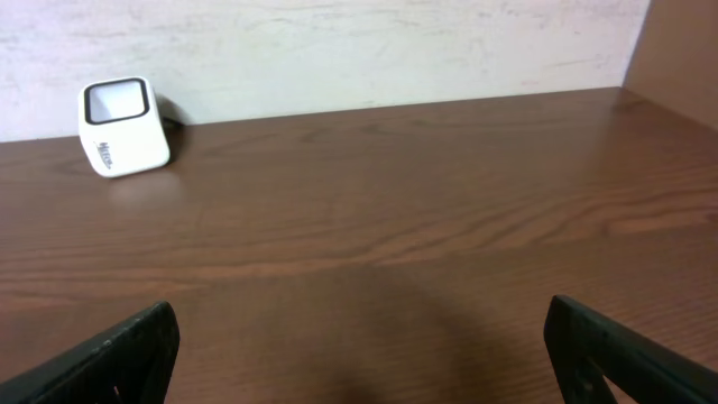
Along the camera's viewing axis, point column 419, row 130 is 50.8 cm out.
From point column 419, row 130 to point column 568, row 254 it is 26.2 cm.
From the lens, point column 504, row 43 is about 54.1 cm away.
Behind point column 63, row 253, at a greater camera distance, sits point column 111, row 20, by 13.2 cm.
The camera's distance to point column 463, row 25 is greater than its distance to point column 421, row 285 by 23.1 cm.
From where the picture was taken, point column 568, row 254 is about 30.9 cm away.
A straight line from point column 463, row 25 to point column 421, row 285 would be 40.8 cm long.
